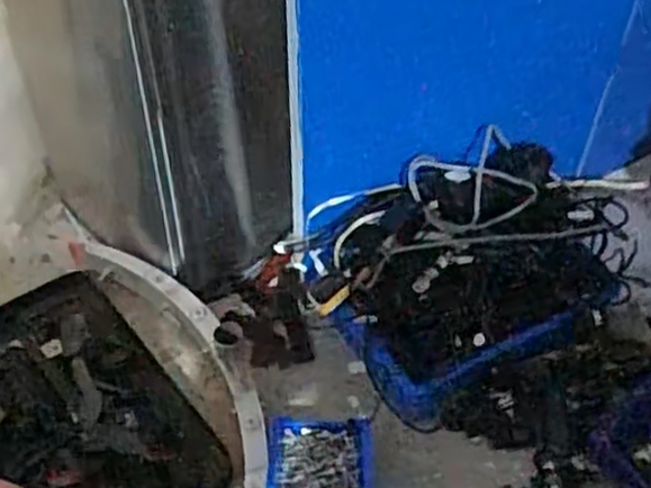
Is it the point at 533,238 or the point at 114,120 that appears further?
the point at 114,120

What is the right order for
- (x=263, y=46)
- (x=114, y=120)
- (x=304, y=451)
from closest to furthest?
(x=304, y=451), (x=263, y=46), (x=114, y=120)

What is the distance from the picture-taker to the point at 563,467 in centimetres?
85.0

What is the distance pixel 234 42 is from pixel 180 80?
99 mm

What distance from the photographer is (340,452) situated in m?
0.842

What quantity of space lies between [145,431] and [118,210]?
0.360 m

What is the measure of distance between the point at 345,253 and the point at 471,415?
225 millimetres

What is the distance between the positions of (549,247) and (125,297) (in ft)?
1.682

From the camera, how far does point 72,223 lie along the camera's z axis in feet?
3.765

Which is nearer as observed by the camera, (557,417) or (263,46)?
(557,417)

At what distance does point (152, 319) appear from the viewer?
101.9cm

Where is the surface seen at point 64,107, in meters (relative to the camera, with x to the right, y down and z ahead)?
(-0.370, -0.193, 1.157)

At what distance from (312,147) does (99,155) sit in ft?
1.094

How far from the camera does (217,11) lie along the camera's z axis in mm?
987

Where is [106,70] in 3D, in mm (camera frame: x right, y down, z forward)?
(-293, -231, 1095)

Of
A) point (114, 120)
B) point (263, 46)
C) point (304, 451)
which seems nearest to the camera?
point (304, 451)

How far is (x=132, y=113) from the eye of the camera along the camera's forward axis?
3.594 feet

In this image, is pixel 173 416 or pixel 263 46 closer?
pixel 173 416

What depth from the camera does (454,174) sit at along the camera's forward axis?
0.935 m

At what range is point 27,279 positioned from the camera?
105.2cm

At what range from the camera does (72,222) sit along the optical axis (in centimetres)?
114.8

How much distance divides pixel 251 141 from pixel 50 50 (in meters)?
0.332

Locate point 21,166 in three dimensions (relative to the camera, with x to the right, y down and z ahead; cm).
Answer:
(-41.7, -10.6, 111.0)
